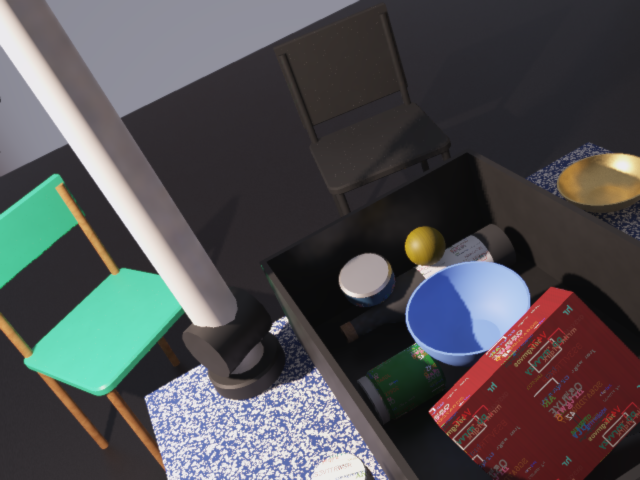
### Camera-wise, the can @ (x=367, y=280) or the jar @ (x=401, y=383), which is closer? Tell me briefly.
Weighing the can @ (x=367, y=280) against the jar @ (x=401, y=383) for camera distance, the nearer is the jar.

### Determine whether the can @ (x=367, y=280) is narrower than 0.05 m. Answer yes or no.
No.

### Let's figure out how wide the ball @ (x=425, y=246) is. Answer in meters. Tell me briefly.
The real width of the ball @ (x=425, y=246) is roughly 0.061 m.

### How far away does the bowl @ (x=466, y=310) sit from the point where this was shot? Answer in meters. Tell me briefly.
The distance between the lens and the bowl @ (x=466, y=310) is 0.964 m.

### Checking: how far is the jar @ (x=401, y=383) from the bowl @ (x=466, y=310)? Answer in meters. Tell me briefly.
The vector from the jar @ (x=401, y=383) to the bowl @ (x=466, y=310) has a length of 0.159 m.

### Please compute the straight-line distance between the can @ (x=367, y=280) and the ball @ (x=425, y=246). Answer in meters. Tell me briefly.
Measured in 3D, the distance from the can @ (x=367, y=280) to the ball @ (x=425, y=246) is 0.103 m.

